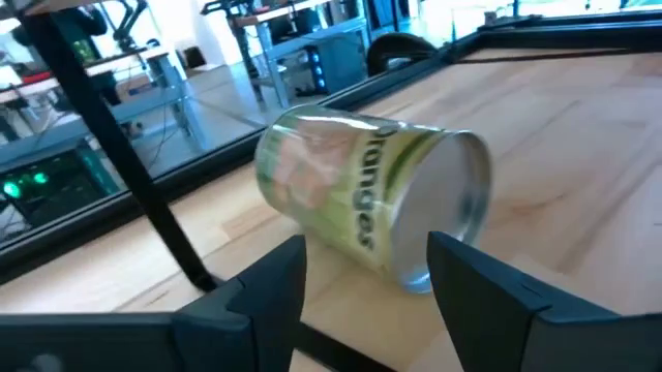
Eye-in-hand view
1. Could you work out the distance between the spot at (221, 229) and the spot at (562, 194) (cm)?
20.3 centimetres
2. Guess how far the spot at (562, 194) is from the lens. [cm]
17.7 centimetres
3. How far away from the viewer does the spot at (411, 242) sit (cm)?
13.8 centimetres
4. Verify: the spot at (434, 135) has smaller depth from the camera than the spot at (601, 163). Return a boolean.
true
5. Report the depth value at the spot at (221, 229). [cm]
22.2 centimetres
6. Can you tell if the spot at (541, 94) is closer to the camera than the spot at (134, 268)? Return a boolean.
false
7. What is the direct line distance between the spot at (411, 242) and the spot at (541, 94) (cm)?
23.5 centimetres
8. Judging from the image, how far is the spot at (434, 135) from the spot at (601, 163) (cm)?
13.4 centimetres
